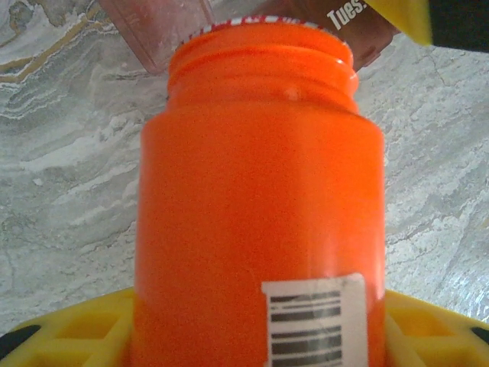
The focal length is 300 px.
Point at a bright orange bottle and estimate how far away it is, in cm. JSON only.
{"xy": [260, 244], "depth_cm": 5.3}
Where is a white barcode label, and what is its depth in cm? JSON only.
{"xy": [316, 315], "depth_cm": 5.2}
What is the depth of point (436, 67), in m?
0.151
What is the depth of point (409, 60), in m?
0.146
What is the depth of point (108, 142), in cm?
11.4
